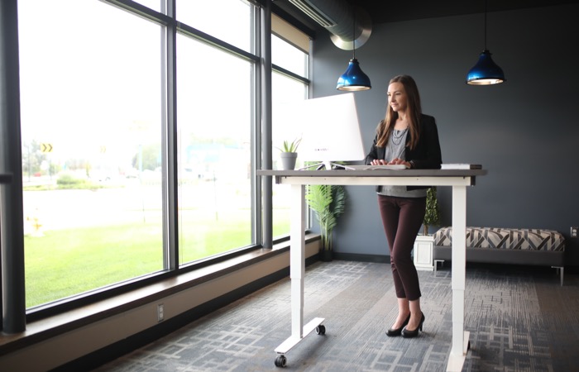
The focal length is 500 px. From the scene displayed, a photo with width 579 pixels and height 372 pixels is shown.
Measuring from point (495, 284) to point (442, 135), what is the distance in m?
2.01

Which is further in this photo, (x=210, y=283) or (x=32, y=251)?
(x=210, y=283)

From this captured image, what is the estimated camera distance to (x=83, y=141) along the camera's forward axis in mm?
3191

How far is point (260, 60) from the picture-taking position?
5266 millimetres

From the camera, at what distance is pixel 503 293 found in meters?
4.74

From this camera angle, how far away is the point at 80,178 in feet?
10.4

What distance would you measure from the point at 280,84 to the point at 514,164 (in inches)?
116

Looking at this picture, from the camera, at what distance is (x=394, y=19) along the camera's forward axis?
643cm

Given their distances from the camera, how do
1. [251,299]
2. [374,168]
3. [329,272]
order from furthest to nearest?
[329,272] > [251,299] > [374,168]

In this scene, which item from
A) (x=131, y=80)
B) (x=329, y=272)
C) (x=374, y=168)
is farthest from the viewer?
(x=329, y=272)

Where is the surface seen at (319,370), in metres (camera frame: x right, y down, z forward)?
(0.17, 1.03, 2.82)

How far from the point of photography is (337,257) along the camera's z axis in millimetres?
6707

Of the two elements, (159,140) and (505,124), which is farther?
(505,124)

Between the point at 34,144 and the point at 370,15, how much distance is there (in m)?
4.82

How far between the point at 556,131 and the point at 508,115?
1.82ft

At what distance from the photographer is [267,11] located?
206 inches

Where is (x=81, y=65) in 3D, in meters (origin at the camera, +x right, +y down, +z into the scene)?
(-1.30, -0.75, 3.15)

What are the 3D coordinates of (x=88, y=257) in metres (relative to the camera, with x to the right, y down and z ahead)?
(-1.29, 0.46, 3.23)

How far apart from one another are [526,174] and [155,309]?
15.1ft

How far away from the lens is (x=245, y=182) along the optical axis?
206 inches

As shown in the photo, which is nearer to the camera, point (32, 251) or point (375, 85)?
point (32, 251)

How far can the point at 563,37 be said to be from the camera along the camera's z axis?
19.0ft

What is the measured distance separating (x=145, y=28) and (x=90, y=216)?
1423 millimetres
